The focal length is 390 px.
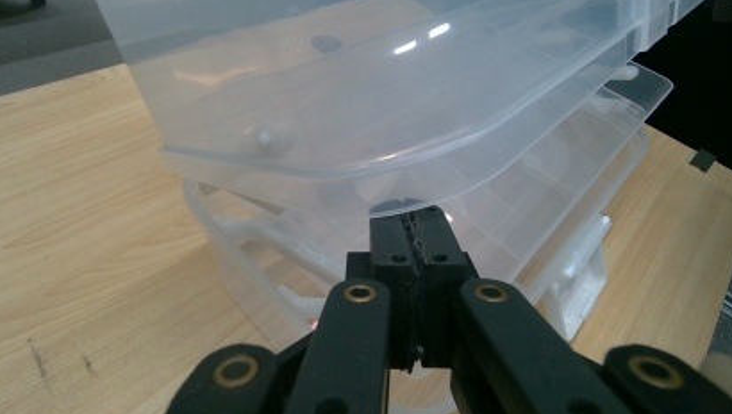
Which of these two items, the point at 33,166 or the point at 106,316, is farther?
the point at 33,166

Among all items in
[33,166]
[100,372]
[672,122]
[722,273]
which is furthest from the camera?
[672,122]

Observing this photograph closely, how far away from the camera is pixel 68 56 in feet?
4.273

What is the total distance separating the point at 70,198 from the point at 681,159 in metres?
0.657

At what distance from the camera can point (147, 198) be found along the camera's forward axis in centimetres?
32.0

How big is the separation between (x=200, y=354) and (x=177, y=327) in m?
0.026

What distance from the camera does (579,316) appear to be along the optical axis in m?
0.258

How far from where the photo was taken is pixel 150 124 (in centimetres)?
37.8

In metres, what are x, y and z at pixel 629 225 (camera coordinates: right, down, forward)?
(0.267, 0.019, 0.393)

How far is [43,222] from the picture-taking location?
29.1 centimetres

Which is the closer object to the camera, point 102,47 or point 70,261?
point 70,261

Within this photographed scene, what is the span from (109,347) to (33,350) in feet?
0.141

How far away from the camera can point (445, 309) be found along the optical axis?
0.081m

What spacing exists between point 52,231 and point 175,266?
0.322ft

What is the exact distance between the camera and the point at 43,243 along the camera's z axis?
0.280 metres

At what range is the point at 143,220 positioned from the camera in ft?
1.005

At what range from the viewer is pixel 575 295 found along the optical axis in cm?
25.9

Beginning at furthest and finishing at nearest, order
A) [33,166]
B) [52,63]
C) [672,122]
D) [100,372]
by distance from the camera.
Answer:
[52,63] → [672,122] → [33,166] → [100,372]

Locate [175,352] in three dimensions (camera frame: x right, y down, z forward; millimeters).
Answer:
(-124, 95, 249)

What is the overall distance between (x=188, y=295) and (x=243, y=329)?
4.8 centimetres

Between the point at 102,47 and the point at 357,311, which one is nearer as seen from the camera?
the point at 357,311

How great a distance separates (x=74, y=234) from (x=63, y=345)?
0.088 m

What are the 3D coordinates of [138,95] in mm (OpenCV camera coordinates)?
(-238, -116, 400)
